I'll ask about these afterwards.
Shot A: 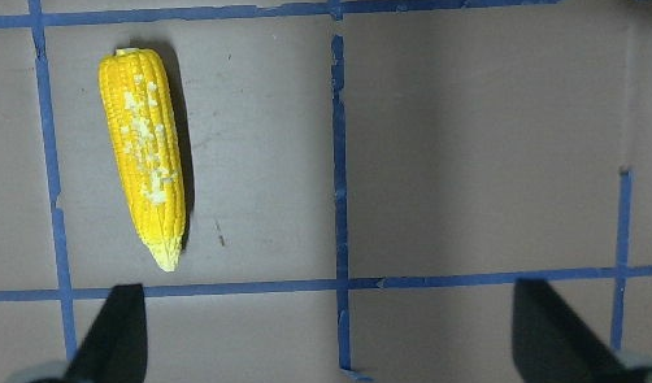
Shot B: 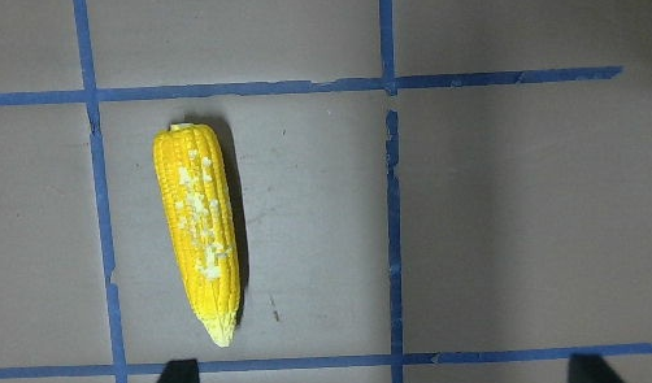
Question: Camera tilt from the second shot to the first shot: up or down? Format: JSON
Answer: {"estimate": "down"}

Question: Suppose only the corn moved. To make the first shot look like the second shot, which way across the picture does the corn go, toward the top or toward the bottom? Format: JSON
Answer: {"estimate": "toward the bottom"}

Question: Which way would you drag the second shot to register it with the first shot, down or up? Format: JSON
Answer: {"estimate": "up"}

